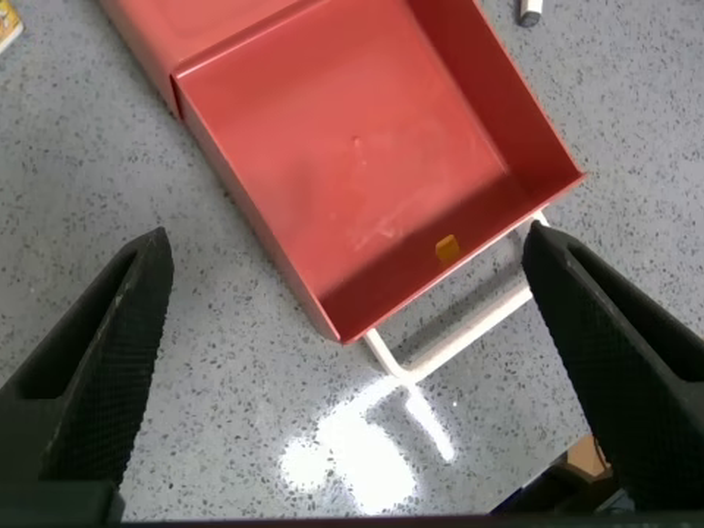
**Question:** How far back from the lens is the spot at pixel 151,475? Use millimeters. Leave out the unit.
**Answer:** 288

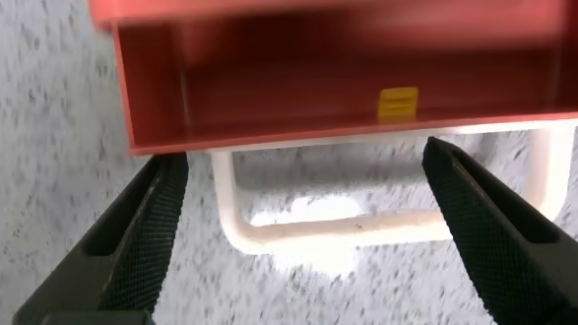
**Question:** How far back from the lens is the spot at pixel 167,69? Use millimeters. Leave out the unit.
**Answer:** 144

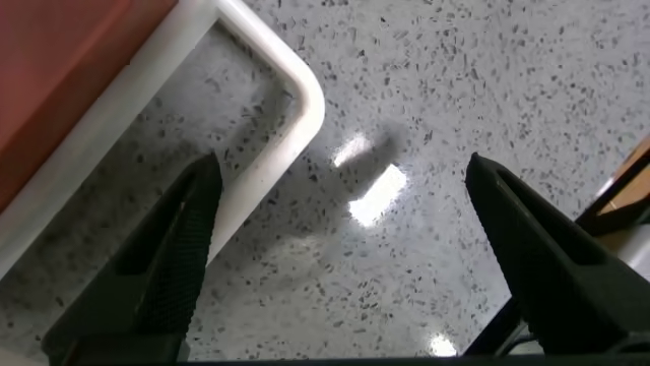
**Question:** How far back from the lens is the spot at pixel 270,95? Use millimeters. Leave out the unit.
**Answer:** 139

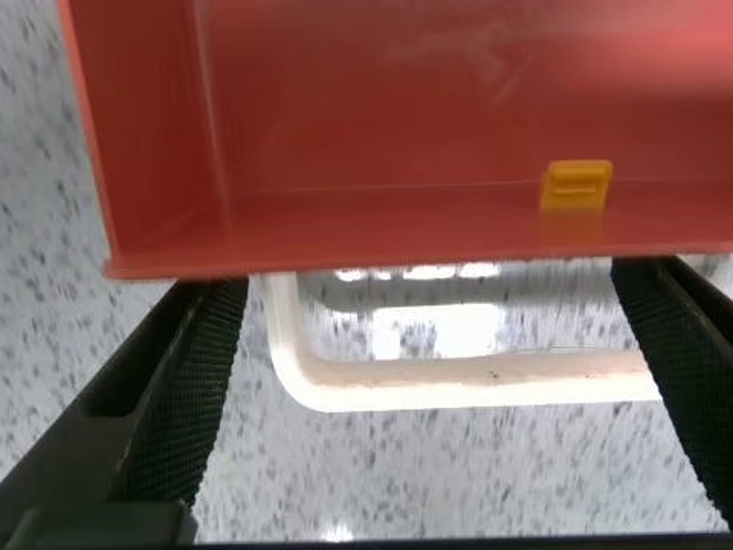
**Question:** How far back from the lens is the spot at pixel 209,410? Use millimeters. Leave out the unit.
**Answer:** 101

